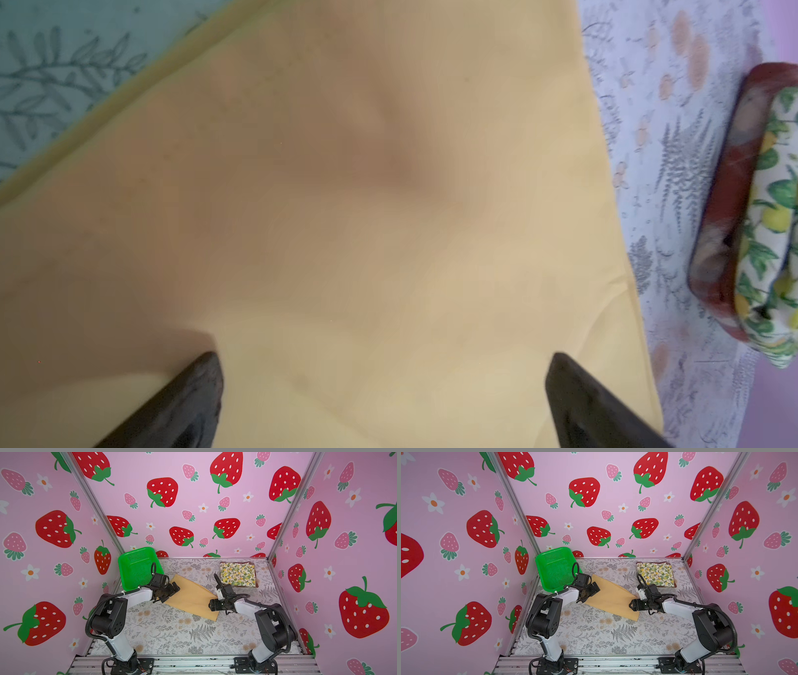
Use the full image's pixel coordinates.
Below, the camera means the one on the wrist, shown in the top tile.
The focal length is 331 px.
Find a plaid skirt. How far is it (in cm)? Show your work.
Pixel: (725, 177)
Edge pixels: (714, 315), (774, 62)
Size in the image = √((774 − 714)² + (315 − 62)²) = 260 px
Physical size ≈ 21.6 cm
Depth = focal length × physical size ÷ size in the image = 331 × 21.6 ÷ 260 = 27.5 cm
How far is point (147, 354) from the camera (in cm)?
9.4
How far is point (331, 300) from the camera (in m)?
0.121
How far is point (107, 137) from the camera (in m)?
0.085
